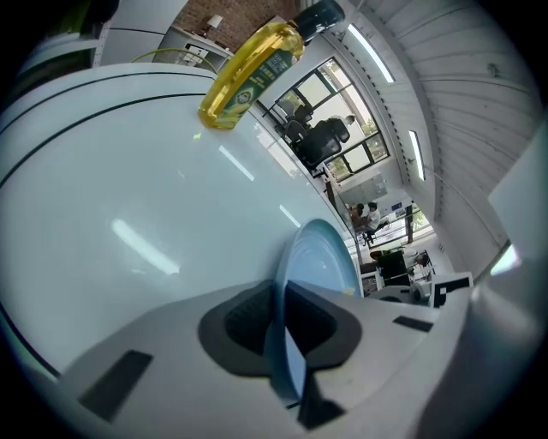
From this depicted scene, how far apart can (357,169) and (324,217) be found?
189.82 inches

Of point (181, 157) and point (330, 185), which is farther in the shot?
point (330, 185)

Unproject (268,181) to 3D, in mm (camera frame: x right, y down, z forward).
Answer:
(-9, -56, 193)

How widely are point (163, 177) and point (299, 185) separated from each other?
0.250 m

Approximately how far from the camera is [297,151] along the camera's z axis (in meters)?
1.736

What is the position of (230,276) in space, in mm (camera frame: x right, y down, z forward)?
(-35, 47, 96)

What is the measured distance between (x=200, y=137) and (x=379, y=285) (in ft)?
9.060

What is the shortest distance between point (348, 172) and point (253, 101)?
16.157ft

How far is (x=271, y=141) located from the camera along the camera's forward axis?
0.271 meters

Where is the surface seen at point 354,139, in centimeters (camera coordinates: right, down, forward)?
(254.6, -250.4, 334.4)

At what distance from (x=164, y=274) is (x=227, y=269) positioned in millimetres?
46

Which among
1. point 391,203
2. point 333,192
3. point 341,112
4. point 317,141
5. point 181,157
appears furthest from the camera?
point 391,203

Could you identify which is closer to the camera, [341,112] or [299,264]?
[299,264]

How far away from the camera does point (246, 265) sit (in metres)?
0.111

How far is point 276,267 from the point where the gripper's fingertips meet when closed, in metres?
0.028

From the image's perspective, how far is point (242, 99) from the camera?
122 millimetres

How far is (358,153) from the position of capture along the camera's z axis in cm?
356.8

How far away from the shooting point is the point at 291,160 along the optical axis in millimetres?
313

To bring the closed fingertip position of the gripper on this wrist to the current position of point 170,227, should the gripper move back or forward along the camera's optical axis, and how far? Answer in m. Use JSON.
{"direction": "back", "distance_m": 0.034}

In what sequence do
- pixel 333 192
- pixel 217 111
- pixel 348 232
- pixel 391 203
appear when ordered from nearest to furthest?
1. pixel 217 111
2. pixel 348 232
3. pixel 333 192
4. pixel 391 203

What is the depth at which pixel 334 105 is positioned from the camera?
2.870 metres

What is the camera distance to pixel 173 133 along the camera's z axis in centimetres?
9.8

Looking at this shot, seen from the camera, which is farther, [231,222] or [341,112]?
[341,112]

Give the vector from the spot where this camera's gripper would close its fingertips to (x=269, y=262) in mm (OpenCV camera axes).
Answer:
(-13, -6, 23)

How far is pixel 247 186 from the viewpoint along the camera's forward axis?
0.153 meters

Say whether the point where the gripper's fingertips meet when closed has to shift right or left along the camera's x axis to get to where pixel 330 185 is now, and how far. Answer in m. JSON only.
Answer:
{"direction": "right", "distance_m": 0.674}
